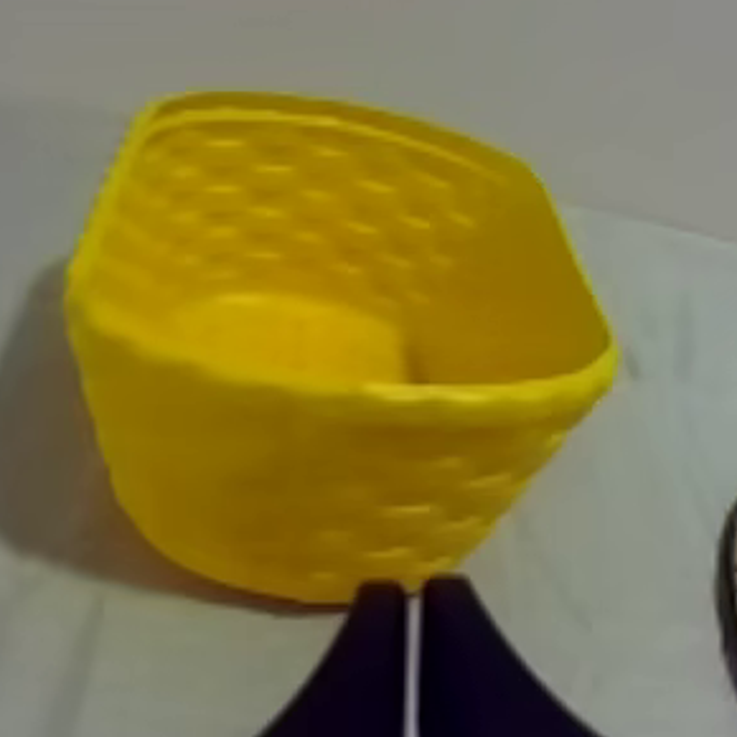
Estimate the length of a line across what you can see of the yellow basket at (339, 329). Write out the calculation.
Physical span ≈ 17.0 cm
Edges: (69, 268), (564, 433)
Span in pixels = √((564 - 69)² + (433 - 268)²) = 522 px
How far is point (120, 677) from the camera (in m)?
0.320
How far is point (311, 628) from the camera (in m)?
0.355
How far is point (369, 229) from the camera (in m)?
0.498
